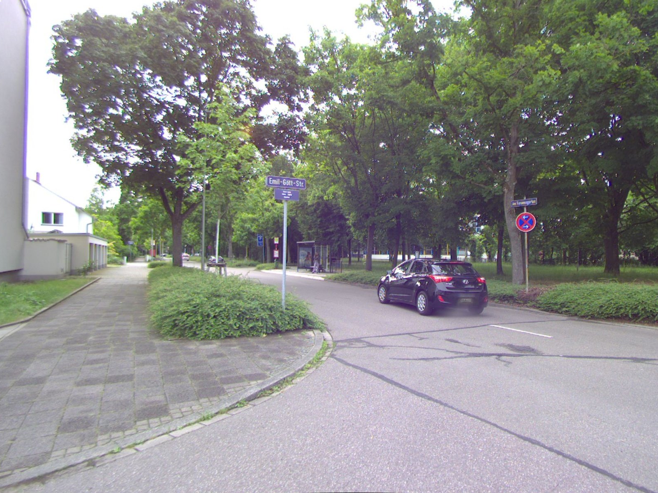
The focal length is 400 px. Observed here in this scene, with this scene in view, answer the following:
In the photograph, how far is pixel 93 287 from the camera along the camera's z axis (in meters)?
15.7

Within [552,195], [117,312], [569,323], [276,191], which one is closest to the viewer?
[276,191]

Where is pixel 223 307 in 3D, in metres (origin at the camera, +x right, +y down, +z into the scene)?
(-1.93, 1.09, 7.64)

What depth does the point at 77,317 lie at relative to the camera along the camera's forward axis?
28.9 feet

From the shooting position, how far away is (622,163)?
15.8 meters

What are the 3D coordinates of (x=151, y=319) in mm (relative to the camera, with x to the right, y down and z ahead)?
(-3295, 1313, 7814)

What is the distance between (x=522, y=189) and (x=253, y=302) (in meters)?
15.1

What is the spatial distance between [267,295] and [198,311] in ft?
4.58

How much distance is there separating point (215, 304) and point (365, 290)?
9699 millimetres

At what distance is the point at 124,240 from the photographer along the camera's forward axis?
78.2 m

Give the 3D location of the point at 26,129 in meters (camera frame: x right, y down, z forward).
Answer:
(-14.82, -5.53, 21.05)

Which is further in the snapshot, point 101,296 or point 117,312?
point 101,296

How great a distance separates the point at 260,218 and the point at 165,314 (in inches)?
1338

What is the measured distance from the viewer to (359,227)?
101 ft

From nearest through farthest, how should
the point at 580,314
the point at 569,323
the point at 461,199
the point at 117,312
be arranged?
the point at 569,323
the point at 117,312
the point at 580,314
the point at 461,199

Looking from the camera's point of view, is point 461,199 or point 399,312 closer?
point 399,312

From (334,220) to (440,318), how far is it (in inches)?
1210

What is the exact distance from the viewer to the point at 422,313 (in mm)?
10159

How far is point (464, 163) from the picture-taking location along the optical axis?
1507 cm

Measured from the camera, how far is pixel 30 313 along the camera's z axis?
8963mm

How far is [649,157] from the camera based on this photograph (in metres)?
12.4

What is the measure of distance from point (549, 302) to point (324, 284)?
34.2ft

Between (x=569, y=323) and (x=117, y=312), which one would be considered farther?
(x=117, y=312)
